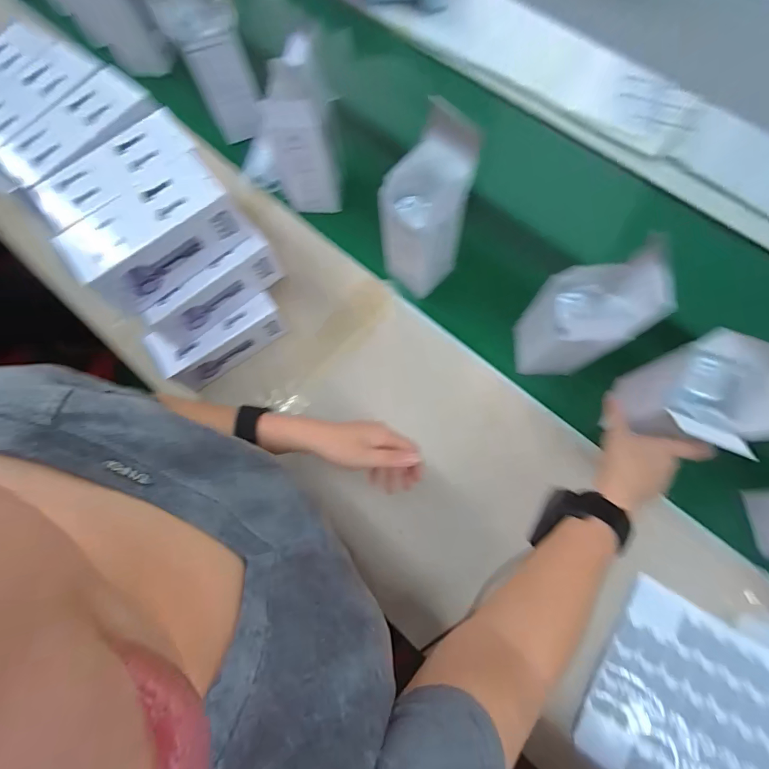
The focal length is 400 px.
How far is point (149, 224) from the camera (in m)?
0.40
